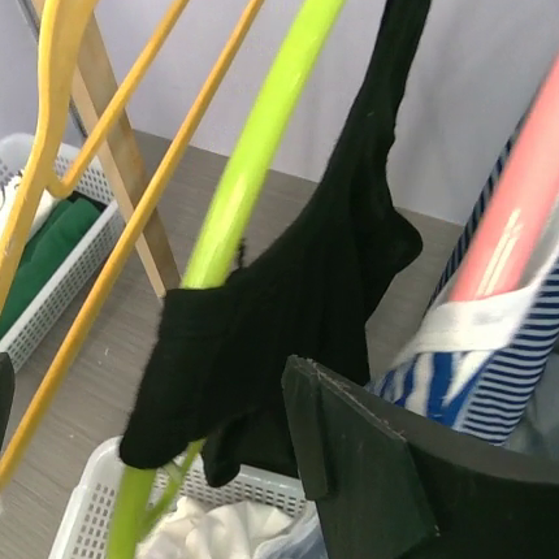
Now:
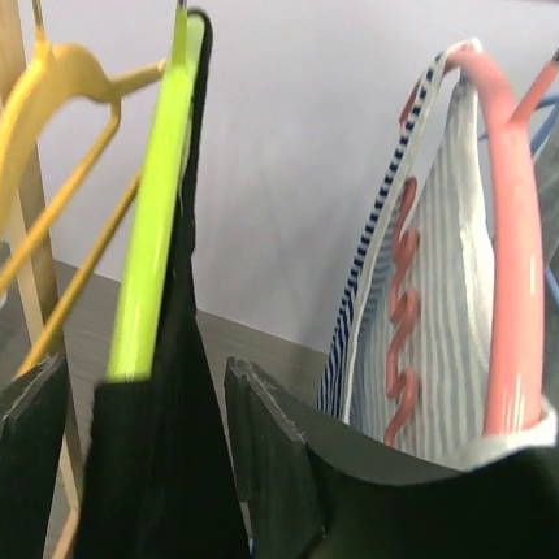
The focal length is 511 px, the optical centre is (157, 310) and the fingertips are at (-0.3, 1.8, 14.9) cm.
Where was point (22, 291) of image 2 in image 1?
[111, 182]
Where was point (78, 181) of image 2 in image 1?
[150, 56]
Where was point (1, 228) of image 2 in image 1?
[56, 126]
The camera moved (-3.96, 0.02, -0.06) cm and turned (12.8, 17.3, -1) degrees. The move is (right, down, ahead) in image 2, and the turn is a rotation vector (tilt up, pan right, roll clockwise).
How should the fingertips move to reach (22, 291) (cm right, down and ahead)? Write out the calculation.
In image 1: (111, 182)
Lens distortion: small
Without the rotation = (111, 182) rotated by (-12.8, -17.3, 1) degrees = (-49, 292)
Shift in x = -49 - 22 = -71 px
Pixels from centre = -49 - 157 = -206 px
Depth = (focal length · move right - pixels from centre · move ahead) / shift = (511 · (-3.96) - (-206) · (-0.06)) / (-71) = (-2023.56 - 12.36) / (-71) = -2035.92 / (-71) = 28.7 cm
Right of the camera = (x - centre x) · depth / focal length = (22 - 157) · 28.7 / 511 = -7.6 cm
Down from the camera = (y - centre y) · depth / focal length = (291 - 310) · 28.7 / 511 = -1.1 cm
Offset = (right, down, depth) - fingertips = (-7.6, -1.1, 28.7) - (-0.3, 1.8, 14.9) = (-7.3, -2.9, 13.8) cm
Between the fingers? no
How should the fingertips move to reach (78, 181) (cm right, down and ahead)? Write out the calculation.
In image 1: (150, 56)
Lens distortion: small
Without the rotation = (150, 56) rotated by (-12.8, -17.3, 1) degrees = (0, 177)
Shift in x = 0 - 78 = -78 px
Pixels from centre = 0 - 157 = -157 px
Depth = (focal length · move right - pixels from centre · move ahead) / shift = (511 · (-3.96) - (-157) · (-0.06)) / (-78) = (-2023.56 - 9.42) / (-78) = -2032.98 / (-78) = 26.1 cm
Right of the camera = (x - centre x) · depth / focal length = (78 - 157) · 26.1 / 511 = -4.0 cm
Down from the camera = (y - centre y) · depth / focal length = (181 - 310) · 26.1 / 511 = -6.6 cm
Offset = (right, down, depth) - fingertips = (-4.0, -6.6, 26.1) - (-0.3, 1.8, 14.9) = (-3.7, -8.4, 11.2) cm
Between the fingers? no
